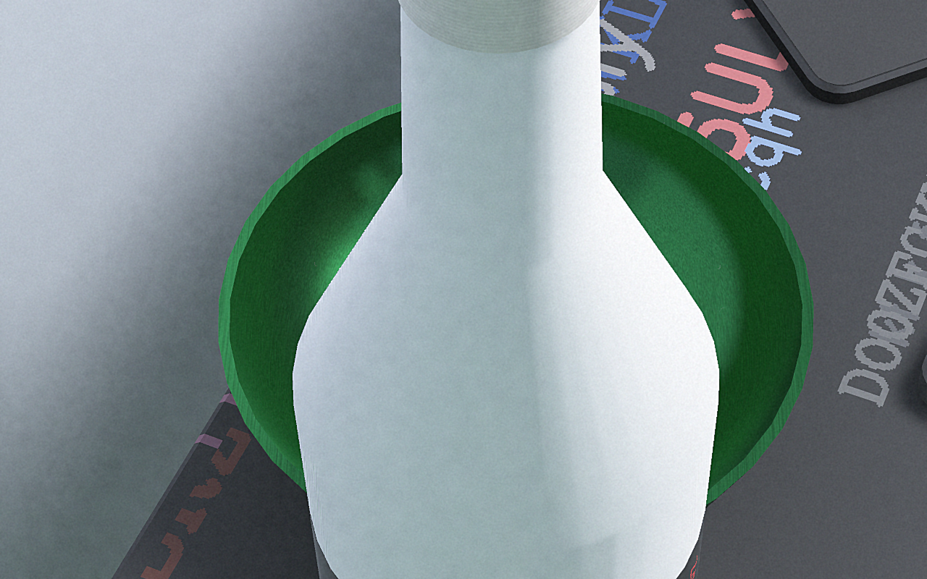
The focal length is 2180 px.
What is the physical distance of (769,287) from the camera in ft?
1.952

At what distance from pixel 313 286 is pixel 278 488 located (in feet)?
0.193

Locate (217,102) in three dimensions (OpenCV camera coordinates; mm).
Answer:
(-99, -75, 875)

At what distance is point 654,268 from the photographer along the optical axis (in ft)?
1.197

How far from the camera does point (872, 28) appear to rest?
68.3 cm

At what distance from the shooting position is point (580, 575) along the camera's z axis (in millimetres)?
375

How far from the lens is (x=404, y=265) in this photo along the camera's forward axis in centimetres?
34.8

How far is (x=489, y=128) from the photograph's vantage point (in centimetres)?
31.5

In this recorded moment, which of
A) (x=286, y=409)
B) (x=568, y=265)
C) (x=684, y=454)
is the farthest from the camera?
(x=286, y=409)

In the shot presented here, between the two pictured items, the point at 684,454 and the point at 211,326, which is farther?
the point at 211,326

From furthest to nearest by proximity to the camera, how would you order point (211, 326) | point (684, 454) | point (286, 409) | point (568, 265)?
point (211, 326) > point (286, 409) > point (684, 454) > point (568, 265)

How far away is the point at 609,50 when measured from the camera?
0.691 meters

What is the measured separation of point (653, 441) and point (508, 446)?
0.027 metres

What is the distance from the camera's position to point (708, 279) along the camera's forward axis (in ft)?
2.013

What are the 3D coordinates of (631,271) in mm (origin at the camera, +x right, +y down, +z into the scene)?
(27, -3, 355)

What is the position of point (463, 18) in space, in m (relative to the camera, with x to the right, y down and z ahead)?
(0.000, -0.037, 0.298)

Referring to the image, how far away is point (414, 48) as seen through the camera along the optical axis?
312mm

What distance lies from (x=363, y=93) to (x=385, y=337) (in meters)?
0.686

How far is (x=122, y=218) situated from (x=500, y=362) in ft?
1.636

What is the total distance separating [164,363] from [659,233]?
340mm

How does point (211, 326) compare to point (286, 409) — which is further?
point (211, 326)

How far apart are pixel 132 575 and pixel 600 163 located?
28.1cm
